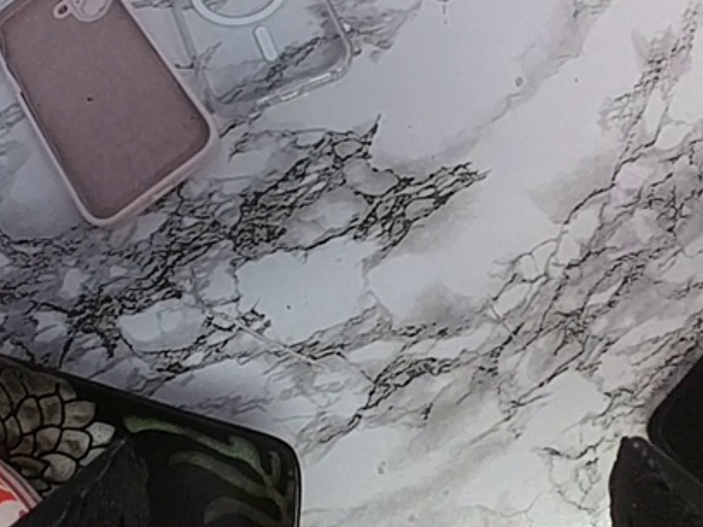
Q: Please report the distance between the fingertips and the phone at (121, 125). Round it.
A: 0.23 m
